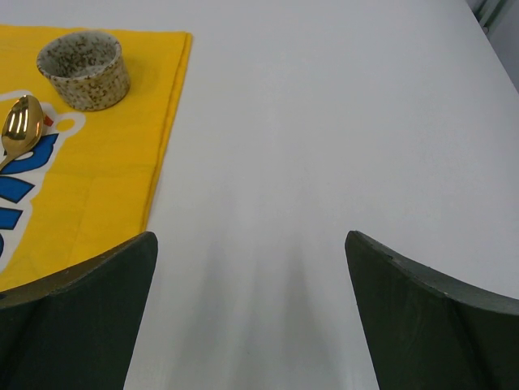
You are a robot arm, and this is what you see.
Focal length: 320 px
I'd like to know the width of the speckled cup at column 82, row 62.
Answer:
6.1 centimeters.
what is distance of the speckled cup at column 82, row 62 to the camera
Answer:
30.9 centimeters.
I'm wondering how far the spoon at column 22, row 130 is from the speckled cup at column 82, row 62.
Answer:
9.2 centimeters.
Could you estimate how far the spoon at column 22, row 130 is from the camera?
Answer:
26.4 centimeters.
